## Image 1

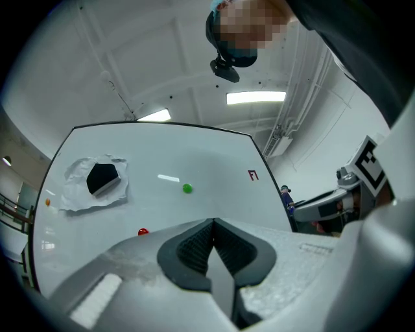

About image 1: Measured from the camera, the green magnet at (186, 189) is 309 millimeters away.
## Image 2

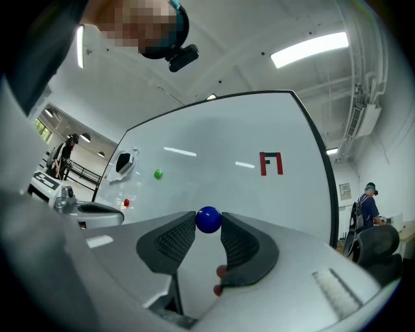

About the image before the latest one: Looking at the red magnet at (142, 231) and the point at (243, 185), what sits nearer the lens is the red magnet at (142, 231).
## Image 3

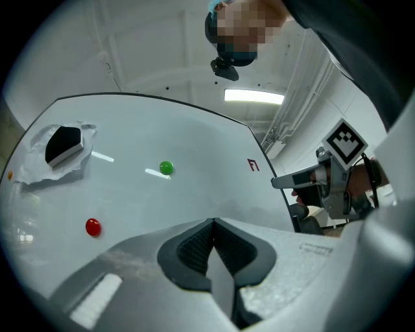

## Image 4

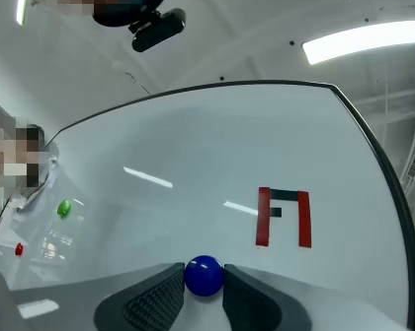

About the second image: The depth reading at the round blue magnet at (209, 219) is 102 millimeters.
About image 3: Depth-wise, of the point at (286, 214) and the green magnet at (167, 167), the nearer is the green magnet at (167, 167).
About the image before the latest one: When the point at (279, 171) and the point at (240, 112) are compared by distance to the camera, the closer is the point at (240, 112).
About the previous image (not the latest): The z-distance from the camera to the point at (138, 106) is 287 millimeters.
